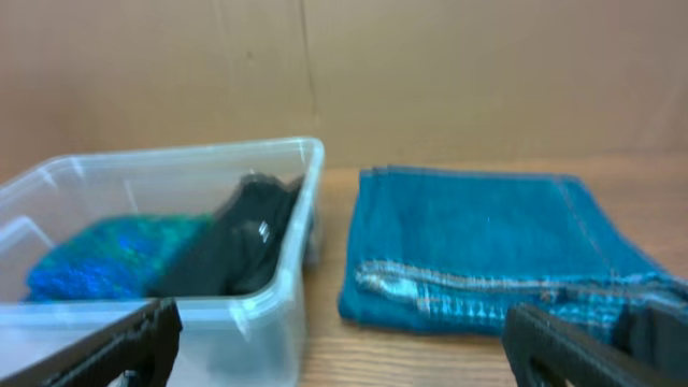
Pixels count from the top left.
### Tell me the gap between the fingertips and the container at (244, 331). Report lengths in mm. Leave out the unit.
171

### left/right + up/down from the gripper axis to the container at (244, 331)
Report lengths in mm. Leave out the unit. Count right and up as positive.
[-67, -116]

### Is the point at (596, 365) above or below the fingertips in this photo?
below

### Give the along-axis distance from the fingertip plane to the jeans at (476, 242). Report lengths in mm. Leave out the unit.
249

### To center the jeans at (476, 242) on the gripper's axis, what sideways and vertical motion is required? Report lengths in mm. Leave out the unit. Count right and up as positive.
[145, -135]

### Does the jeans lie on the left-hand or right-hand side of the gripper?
right

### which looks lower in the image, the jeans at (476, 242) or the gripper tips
the gripper tips

